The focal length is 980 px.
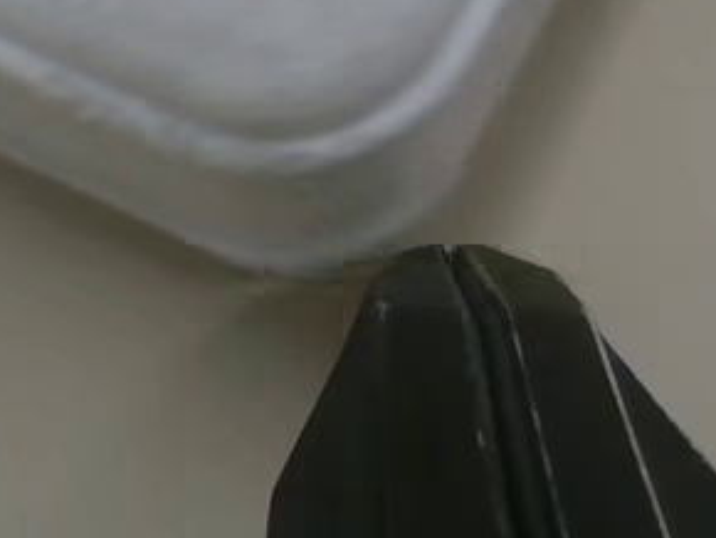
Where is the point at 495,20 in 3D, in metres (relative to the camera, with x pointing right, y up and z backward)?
(0.012, 0.022, -0.085)

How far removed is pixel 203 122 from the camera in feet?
0.264

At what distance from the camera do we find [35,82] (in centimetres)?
8.6

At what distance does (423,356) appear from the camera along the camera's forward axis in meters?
0.070

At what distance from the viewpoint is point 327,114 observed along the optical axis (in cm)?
7.9

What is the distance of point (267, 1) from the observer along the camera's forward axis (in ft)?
0.267

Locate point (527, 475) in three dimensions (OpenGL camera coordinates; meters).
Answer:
(0.011, -0.013, -0.062)

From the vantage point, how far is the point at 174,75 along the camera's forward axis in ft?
0.263

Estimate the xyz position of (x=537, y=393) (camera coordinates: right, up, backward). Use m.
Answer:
(0.012, -0.008, -0.067)

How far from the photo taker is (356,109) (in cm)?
7.9

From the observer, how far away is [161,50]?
8.1cm

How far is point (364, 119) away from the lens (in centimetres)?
8.0
